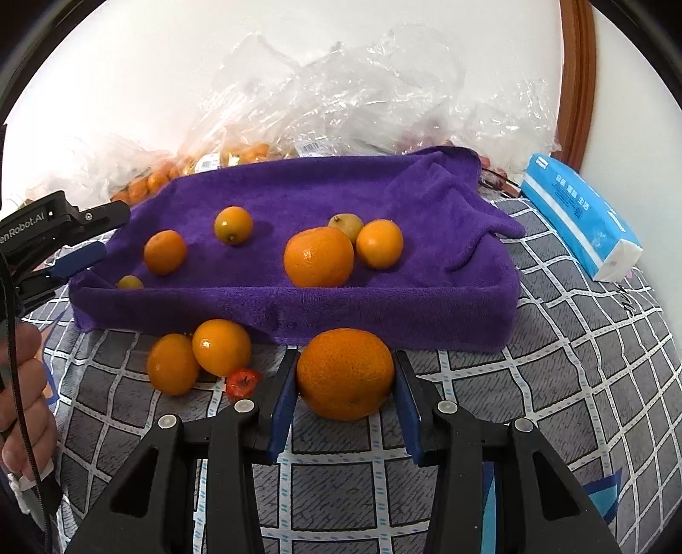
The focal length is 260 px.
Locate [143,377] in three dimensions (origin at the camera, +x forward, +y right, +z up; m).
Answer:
(0.127, -0.131, -0.056)

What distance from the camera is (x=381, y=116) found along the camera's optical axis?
254 millimetres

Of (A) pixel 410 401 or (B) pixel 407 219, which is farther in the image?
(B) pixel 407 219

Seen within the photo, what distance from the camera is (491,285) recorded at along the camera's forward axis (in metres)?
0.134

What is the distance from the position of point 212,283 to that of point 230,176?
0.528 feet

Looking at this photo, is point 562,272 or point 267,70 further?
point 267,70

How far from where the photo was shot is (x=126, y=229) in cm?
19.2

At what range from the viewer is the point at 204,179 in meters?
0.267

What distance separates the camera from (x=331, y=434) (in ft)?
0.363

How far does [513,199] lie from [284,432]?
0.313m

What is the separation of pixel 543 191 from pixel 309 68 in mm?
345

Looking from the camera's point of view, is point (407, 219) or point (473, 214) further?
point (407, 219)

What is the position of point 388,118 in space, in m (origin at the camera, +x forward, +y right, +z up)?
(0.254, 0.050, 0.199)

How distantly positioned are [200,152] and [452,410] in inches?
17.33

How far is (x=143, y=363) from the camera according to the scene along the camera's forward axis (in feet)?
0.439

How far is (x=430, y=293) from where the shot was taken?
123 millimetres

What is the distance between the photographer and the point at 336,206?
0.799 ft
